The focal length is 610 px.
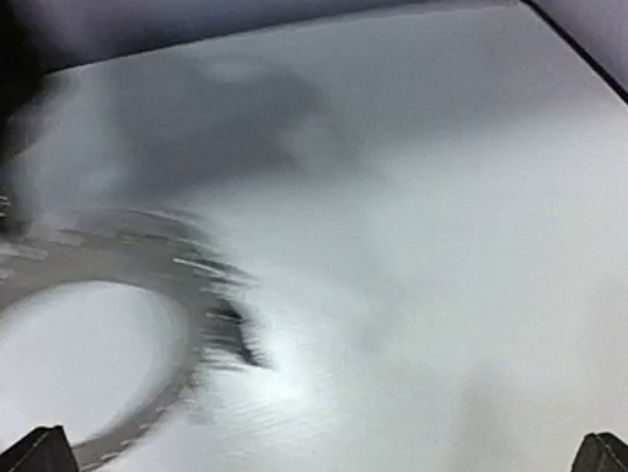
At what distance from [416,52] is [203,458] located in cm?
50.0

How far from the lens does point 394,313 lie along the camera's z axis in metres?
0.46

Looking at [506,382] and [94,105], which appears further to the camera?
[94,105]

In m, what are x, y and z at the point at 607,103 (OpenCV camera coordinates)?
(0.335, -0.144, 0.624)

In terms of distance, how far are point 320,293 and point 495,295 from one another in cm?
13.9

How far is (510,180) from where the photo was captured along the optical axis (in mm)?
546

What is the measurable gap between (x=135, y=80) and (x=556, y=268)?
1.532 ft

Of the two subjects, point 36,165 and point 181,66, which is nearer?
point 36,165

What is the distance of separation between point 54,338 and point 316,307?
7.98 inches

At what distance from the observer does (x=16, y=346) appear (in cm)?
42.5

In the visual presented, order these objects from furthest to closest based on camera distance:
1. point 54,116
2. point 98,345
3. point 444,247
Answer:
point 54,116 > point 444,247 > point 98,345

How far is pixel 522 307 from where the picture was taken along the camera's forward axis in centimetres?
45.8

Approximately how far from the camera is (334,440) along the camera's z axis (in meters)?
0.39

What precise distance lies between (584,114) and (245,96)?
0.37 meters

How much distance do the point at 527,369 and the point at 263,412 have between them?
19.3cm

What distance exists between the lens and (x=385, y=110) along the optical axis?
23.80 inches

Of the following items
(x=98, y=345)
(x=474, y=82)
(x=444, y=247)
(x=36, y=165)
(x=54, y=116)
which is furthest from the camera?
(x=474, y=82)

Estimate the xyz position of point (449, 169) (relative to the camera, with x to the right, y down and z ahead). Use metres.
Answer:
(0.126, -0.061, 0.553)

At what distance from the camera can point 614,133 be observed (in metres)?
0.59

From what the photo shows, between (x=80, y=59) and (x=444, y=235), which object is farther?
(x=80, y=59)

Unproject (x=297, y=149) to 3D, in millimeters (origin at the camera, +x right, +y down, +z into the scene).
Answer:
(-16, -80, 564)

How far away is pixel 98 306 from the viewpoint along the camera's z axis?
45.2 cm

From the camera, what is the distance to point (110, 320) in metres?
0.45
